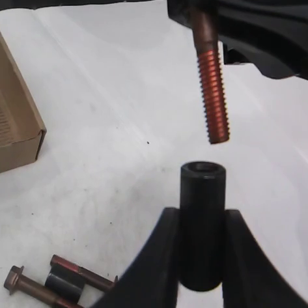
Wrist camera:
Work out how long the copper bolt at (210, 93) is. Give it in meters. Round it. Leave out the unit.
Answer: 0.04
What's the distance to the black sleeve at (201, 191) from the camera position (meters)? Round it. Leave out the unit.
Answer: 0.10
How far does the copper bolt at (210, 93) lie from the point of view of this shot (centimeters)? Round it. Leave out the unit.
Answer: 10
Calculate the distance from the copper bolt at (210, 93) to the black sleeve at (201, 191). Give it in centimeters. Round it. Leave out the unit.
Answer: 3
